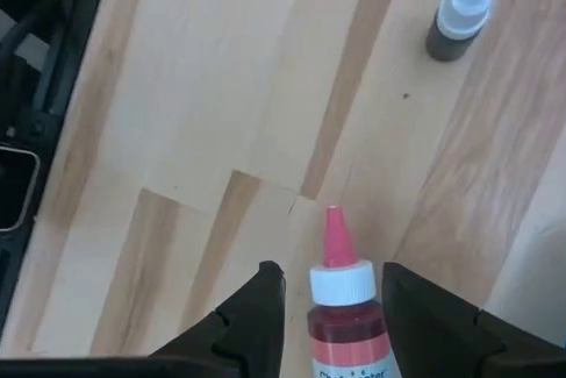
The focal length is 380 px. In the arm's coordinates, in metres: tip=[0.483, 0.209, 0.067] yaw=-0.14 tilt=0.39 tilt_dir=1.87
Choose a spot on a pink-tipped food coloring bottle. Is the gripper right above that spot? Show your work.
Pink-tipped food coloring bottle: pixel (345, 332)
Where the gripper would land: (342, 257)
Gap right in the picture ≈ 0.002 m
Gap up in the picture ≈ -0.025 m
Picture right, in the arm's axes = (cos(yaw), sin(yaw)) = (cos(-0.14), sin(-0.14)) = (0.990, -0.140)
Picture up, in the arm's axes = (-sin(yaw), cos(yaw)) = (0.140, 0.990)
Move = gap right × picture right + gap up × picture up = 0.002 × (0.990, -0.140) + (-0.025) × (0.140, 0.990) = (-0.002, -0.025) m
New position = tip + move = (0.483, 0.209) + (-0.002, -0.025) = (0.481, 0.184) m
Length of the move = √((-0.002)² + (-0.025)²) = 0.025 m
Lined up (within 0.02 m)? 0.025 ≥ 0.02, so no
